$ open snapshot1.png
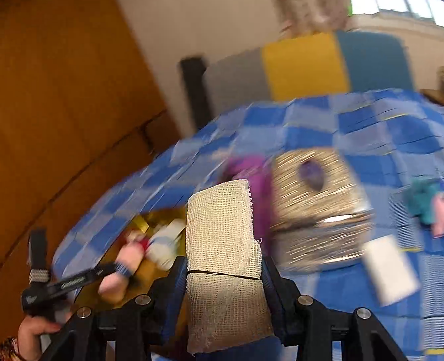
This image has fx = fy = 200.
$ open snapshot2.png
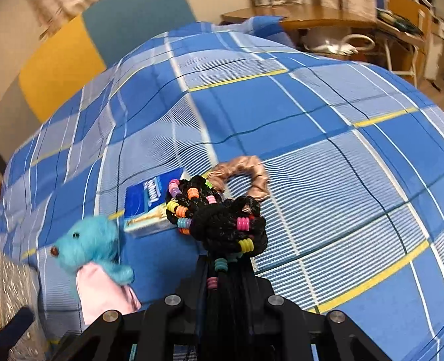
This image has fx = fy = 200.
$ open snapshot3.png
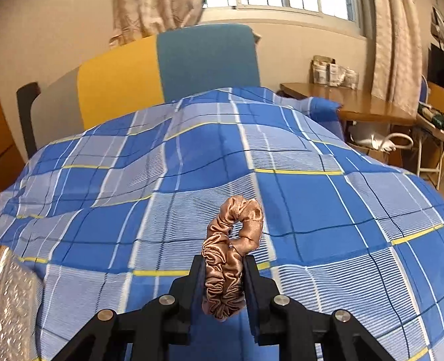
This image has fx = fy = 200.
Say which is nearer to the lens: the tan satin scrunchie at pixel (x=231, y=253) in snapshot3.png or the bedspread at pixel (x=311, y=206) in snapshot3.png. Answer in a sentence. It's the tan satin scrunchie.
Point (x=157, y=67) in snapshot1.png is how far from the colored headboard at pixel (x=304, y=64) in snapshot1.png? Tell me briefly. Around 1.110 m.
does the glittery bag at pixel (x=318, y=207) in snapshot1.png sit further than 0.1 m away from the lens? yes
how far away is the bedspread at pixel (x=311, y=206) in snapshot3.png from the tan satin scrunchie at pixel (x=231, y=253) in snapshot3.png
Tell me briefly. About 0.197 m apart.
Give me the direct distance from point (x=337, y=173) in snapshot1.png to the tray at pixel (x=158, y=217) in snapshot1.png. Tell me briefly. About 0.389 m, straight-line.
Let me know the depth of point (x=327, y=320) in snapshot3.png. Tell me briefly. 0.060 m.
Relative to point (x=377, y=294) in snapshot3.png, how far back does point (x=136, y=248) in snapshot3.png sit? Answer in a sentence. Depth difference is 0.096 m.
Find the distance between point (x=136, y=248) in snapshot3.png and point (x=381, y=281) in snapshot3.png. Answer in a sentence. I get 0.319 m.
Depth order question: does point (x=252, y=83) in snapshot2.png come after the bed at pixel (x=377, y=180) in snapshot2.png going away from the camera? yes
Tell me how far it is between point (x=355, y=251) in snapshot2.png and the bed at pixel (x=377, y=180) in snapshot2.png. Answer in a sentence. It's about 0.083 m.
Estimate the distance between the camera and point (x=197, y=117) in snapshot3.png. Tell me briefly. About 0.465 m from the camera.
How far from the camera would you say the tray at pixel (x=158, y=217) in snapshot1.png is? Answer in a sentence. I'd estimate 0.463 m.
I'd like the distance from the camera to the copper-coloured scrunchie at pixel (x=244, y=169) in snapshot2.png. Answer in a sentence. The camera is 0.189 m from the copper-coloured scrunchie at pixel (x=244, y=169) in snapshot2.png.
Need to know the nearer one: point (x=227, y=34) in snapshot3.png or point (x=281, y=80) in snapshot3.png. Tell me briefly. Point (x=227, y=34) in snapshot3.png, it seems.
